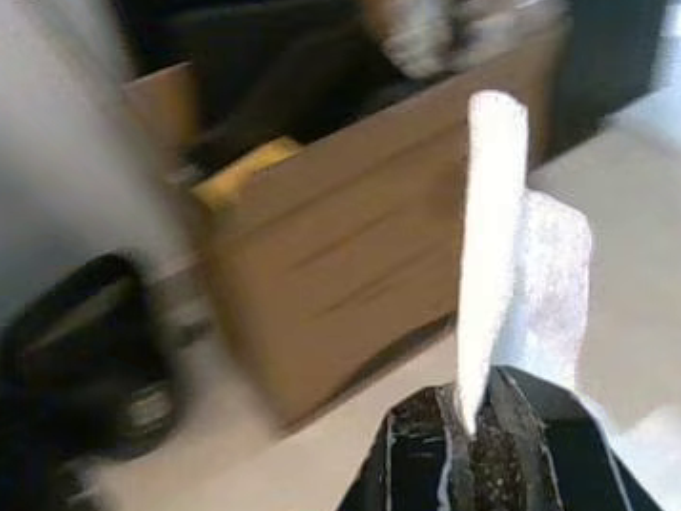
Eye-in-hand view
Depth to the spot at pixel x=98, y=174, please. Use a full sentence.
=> The spot at pixel x=98, y=174 appears at a camera distance of 0.978 m.
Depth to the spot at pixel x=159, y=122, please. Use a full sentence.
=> The spot at pixel x=159, y=122 appears at a camera distance of 0.851 m.
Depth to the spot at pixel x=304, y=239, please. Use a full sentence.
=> The spot at pixel x=304, y=239 appears at a camera distance of 0.813 m.
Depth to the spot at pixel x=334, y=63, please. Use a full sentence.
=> The spot at pixel x=334, y=63 appears at a camera distance of 0.821 m.
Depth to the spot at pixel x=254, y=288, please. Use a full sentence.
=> The spot at pixel x=254, y=288 appears at a camera distance of 0.810 m.
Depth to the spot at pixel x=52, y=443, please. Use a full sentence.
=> The spot at pixel x=52, y=443 appears at a camera distance of 0.959 m.
